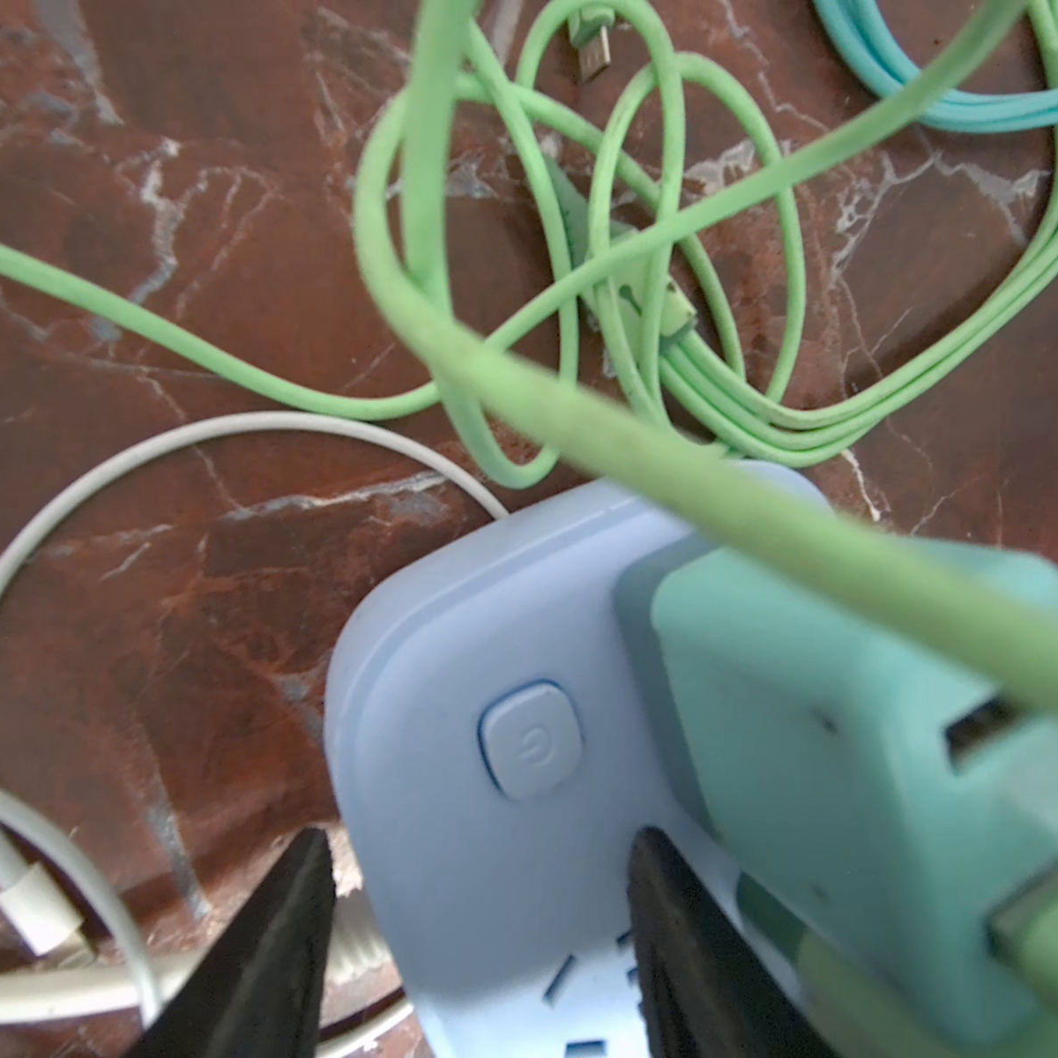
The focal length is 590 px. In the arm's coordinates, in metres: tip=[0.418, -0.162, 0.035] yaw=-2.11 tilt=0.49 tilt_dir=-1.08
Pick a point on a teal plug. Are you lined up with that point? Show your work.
Teal plug: pixel (873, 731)
Going straight down, the gripper lands at: (474, 869)
Error right in the picture ≈ 0.022 m
Error up in the picture ≈ 0.037 m
Picture right, in the arm's axes = (cos(yaw), sin(yaw)) = (cos(-2.11), sin(-2.11)) = (-0.513, -0.858)
Picture up, in the arm's axes = (-sin(yaw), cos(yaw)) = (0.858, -0.513)
Move = error right × picture right + error up × picture up = 0.022 × (-0.513, -0.858) + 0.037 × (0.858, -0.513) = (0.020, -0.038) m
Goal = tip + move = (0.418, -0.162) + (0.020, -0.038) = (0.438, -0.200) m
Distance to move = √(0.020² + (-0.038)²) = 0.043 m
Lined up (within 0.02 m)? 0.043 ≥ 0.02, so no
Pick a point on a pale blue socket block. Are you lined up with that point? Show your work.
Pale blue socket block: pixel (460, 731)
Going straight down, the gripper lands at: (474, 869)
Error right in the picture ≈ -0.004 m
Error up in the picture ≈ 0.024 m
Picture right, in the arm's axes = (cos(yaw), sin(yaw)) = (cos(-2.11), sin(-2.11)) = (-0.513, -0.858)
Picture up, in the arm's axes = (-sin(yaw), cos(yaw)) = (0.858, -0.513)
Move = error right × picture right + error up × picture up = -0.004 × (-0.513, -0.858) + 0.024 × (0.858, -0.513) = (0.023, -0.009) m
Goal = tip + move = (0.418, -0.162) + (0.023, -0.009) = (0.441, -0.171) m
Distance to move = √(0.023² + (-0.009)²) = 0.025 m
Lined up (within 0.02 m)? 0.025 ≥ 0.02, so no
